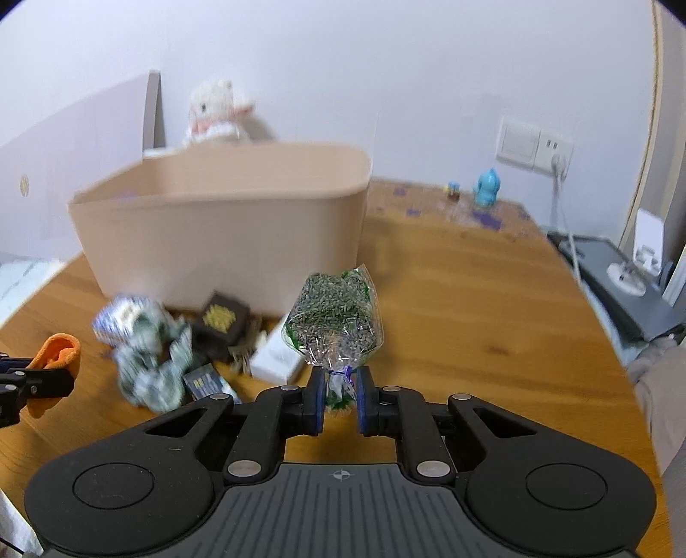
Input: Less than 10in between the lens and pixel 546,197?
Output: no
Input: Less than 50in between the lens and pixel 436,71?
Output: yes
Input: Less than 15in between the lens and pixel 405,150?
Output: no
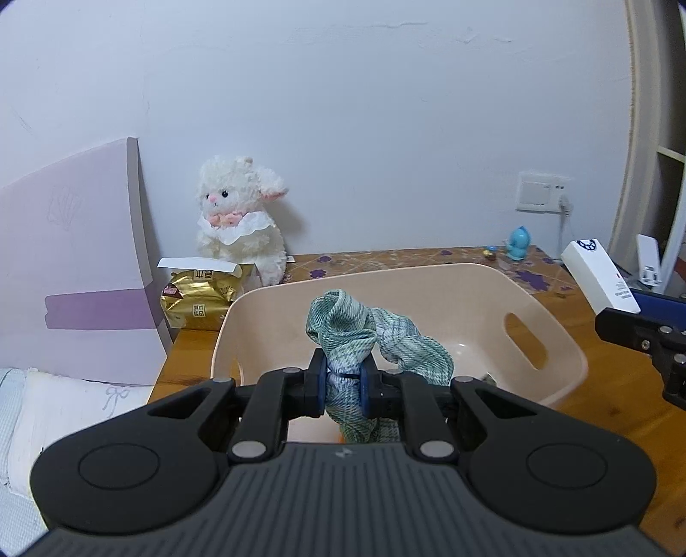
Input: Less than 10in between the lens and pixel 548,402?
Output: yes
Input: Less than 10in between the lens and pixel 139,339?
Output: no
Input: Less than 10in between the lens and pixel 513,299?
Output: no
